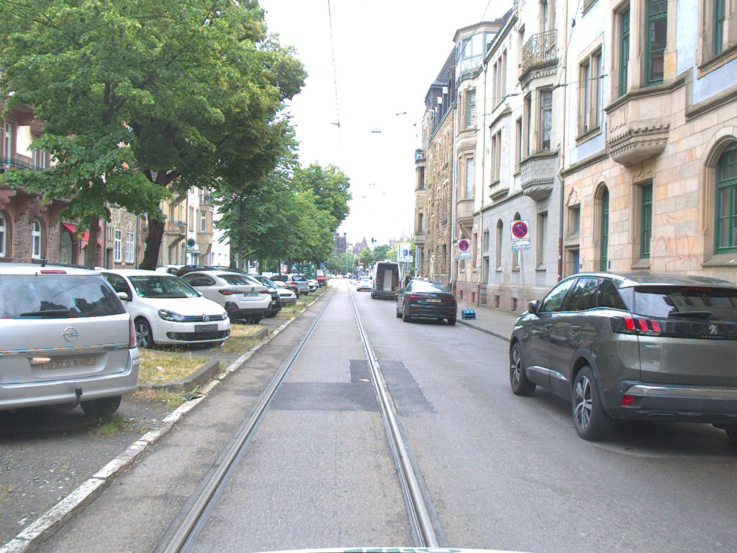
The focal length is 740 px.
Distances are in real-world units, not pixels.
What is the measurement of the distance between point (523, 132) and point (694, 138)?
12106 mm

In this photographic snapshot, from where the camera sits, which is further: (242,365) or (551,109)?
(551,109)

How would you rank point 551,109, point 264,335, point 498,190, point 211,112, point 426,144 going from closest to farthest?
point 211,112, point 264,335, point 551,109, point 498,190, point 426,144

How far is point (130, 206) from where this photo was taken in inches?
466

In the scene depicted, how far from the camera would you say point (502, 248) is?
111ft

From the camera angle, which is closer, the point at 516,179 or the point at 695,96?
the point at 695,96

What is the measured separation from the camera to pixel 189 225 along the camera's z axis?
72.5m

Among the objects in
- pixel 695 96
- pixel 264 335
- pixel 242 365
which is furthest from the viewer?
pixel 264 335

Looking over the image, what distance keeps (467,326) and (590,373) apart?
16.8 metres

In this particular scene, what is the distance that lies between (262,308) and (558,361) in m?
14.0

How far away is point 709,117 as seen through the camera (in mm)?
14320

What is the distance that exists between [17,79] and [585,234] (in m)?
15.3

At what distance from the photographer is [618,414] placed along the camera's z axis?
6.91 metres

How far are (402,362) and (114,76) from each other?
253 inches

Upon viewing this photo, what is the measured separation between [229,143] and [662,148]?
430 inches

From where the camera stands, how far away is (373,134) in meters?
35.6

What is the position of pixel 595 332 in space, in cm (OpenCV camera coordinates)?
(223, 53, 731)

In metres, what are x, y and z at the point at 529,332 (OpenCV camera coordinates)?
(2.08, 0.70, 9.67)

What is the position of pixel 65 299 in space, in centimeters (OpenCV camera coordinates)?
(-264, 19, 645)

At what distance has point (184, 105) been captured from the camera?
13191mm

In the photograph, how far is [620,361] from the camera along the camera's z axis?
6791 millimetres

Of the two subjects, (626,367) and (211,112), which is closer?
(626,367)

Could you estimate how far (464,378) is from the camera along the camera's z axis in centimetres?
1126
